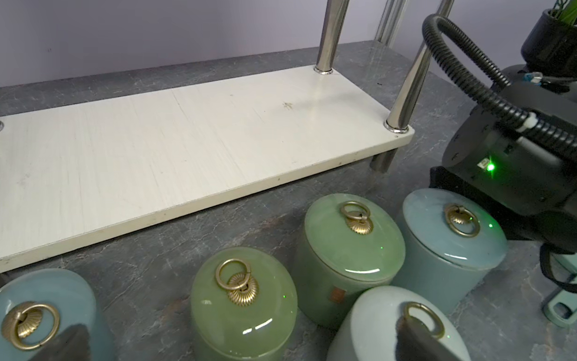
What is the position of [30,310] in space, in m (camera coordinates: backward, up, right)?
(-0.169, -0.074, -0.156)

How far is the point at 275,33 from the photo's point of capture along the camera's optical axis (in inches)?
27.79

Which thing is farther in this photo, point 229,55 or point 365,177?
point 229,55

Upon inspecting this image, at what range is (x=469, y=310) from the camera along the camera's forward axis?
345 millimetres

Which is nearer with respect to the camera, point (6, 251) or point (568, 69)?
point (6, 251)

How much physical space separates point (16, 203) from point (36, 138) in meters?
0.089

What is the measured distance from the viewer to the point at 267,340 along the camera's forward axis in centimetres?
20.3

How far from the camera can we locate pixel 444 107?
63.4cm

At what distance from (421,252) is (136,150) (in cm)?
28.5

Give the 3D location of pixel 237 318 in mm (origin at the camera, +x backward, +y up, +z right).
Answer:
(-199, -82, -34)

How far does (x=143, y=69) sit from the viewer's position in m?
0.564

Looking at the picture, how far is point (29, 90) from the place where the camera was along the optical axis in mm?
457

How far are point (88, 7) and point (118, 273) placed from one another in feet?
1.475

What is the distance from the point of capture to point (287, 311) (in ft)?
0.705

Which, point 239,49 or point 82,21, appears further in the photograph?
point 239,49

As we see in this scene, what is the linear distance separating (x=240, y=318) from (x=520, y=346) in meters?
0.275

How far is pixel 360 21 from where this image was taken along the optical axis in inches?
31.96

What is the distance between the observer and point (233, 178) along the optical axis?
31.2 centimetres

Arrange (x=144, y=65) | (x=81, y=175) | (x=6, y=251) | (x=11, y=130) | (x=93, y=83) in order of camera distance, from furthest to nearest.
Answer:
(x=144, y=65) > (x=93, y=83) > (x=11, y=130) > (x=81, y=175) > (x=6, y=251)

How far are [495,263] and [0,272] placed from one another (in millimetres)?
395

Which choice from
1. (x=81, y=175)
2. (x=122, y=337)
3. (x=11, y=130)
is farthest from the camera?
(x=11, y=130)

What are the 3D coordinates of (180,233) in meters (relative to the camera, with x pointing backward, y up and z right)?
(-0.331, -0.054, -0.119)

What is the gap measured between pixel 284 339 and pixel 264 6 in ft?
2.069
